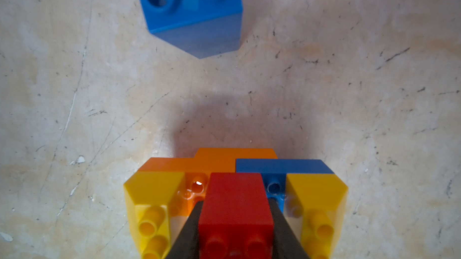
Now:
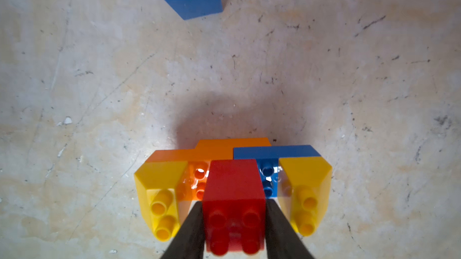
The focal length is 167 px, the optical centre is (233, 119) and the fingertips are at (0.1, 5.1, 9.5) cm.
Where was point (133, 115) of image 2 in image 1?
[147, 153]
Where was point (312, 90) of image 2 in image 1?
[333, 124]
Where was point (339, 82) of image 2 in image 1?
[361, 116]
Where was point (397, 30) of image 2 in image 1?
[422, 61]
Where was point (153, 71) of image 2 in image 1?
[168, 109]
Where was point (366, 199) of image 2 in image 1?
[392, 236]
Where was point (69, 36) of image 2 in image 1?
[84, 77]
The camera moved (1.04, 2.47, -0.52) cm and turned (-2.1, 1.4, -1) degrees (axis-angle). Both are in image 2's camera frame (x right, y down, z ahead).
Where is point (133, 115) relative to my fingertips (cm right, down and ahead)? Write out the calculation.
In image 1: (147, 153)
Lens distortion: small, but non-square pixels can throw off triangulation
Estimated depth ≈ 15.2 cm
Right of the camera = (x - centre x) · depth / focal length = (133 - 233) · 15.2 / 167 = -9.1 cm
Down from the camera = (y - centre y) · depth / focal length = (115 - 119) · 15.2 / 167 = -0.4 cm
From the fingertips = (right, down, depth) - fingertips = (-9.1, -0.4, 15.2) - (0.1, 5.1, 9.5) = (-9.2, -5.5, 5.7) cm
Between the fingers? no
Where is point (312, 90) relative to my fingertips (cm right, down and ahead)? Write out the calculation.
In image 1: (333, 124)
Lens distortion: small, but non-square pixels can throw off triangulation
Estimated depth ≈ 15.0 cm
Right of the camera ≈ 7.1 cm
Down from the camera ≈ -2.4 cm
From the fingertips = (right, down, depth) - fingertips = (7.1, -2.4, 15.0) - (0.1, 5.1, 9.5) = (7.0, -7.5, 5.5) cm
Between the fingers? no
